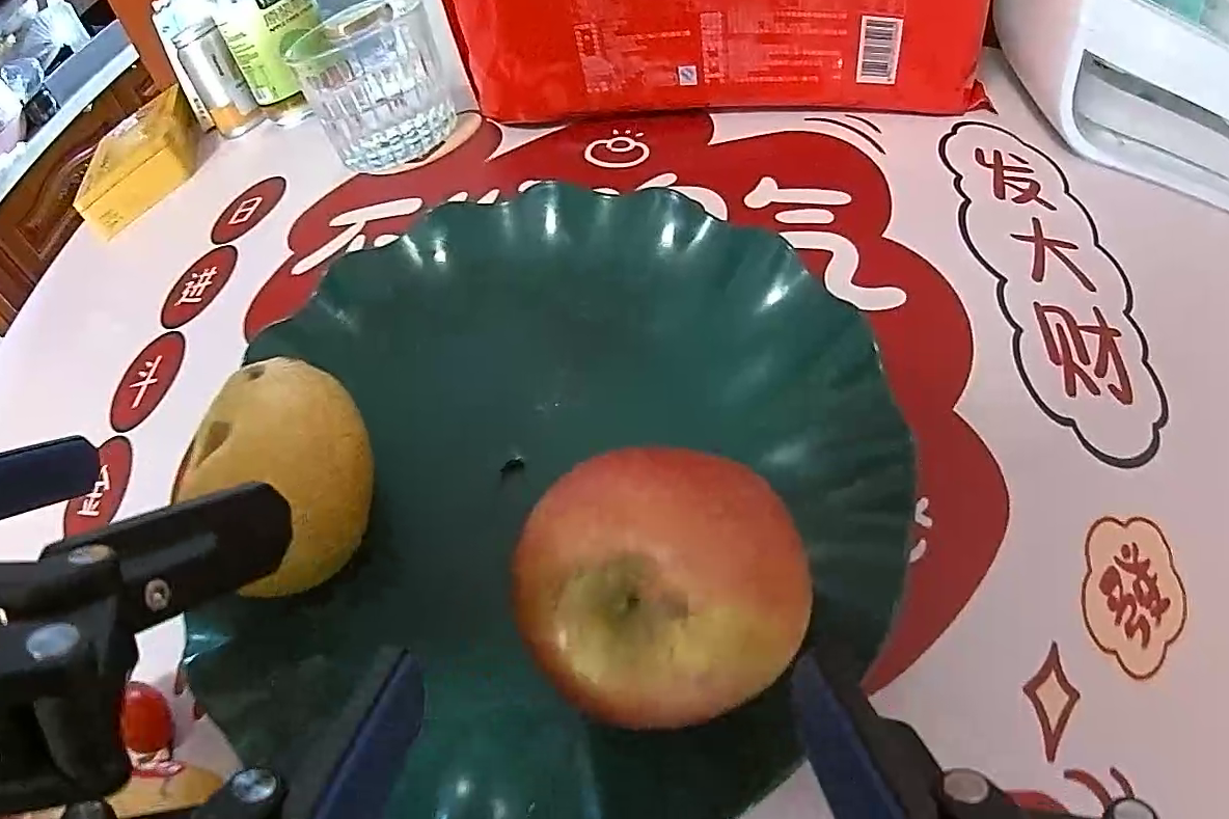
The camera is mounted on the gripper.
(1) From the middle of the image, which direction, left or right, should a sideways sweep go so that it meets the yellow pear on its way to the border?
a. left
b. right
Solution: a
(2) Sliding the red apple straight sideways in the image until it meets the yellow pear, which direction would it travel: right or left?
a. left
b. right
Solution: a
